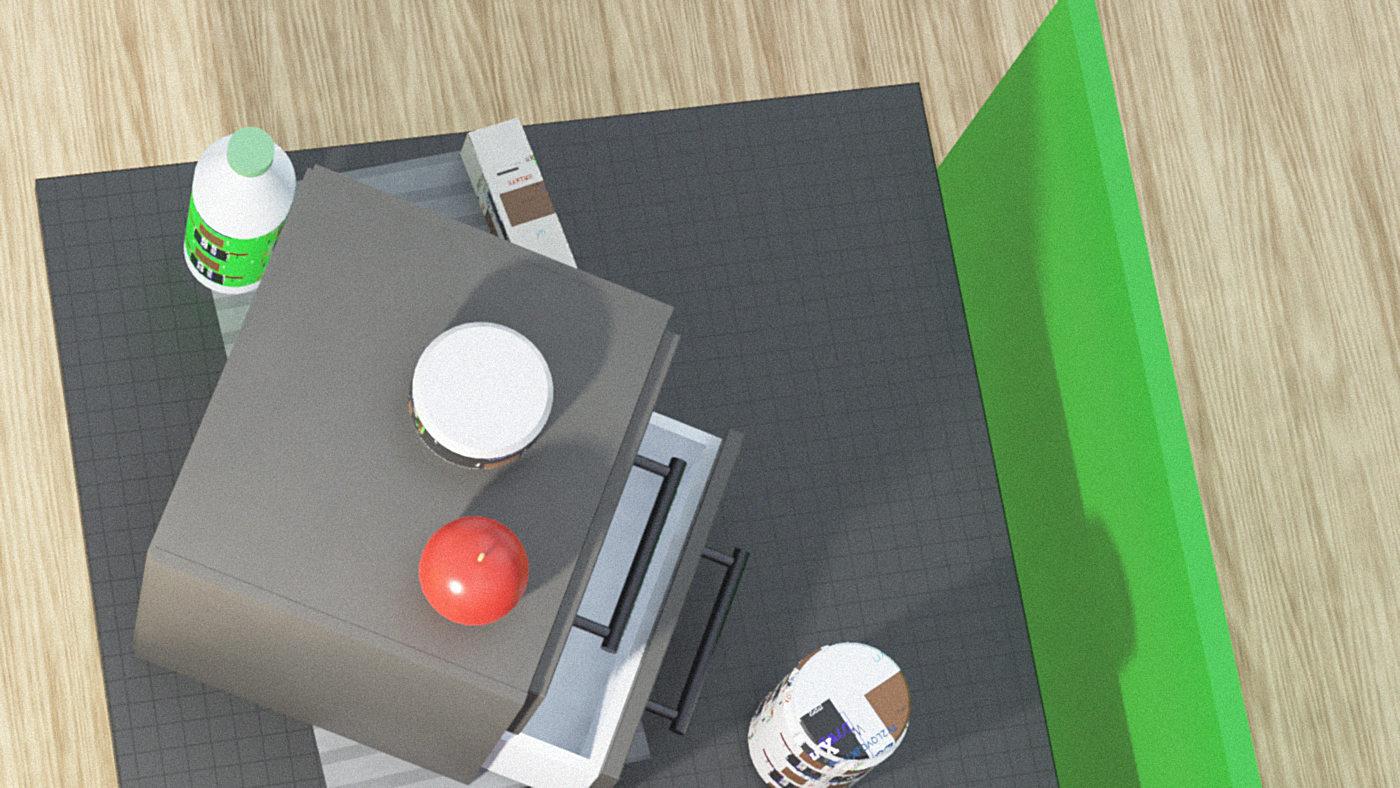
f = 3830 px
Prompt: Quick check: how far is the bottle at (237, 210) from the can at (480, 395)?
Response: 27cm

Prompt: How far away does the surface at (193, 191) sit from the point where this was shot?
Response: 250cm

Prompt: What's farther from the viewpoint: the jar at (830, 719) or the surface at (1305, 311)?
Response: the surface at (1305, 311)

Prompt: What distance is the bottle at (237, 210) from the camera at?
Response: 247cm

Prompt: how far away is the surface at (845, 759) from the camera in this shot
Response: 246cm

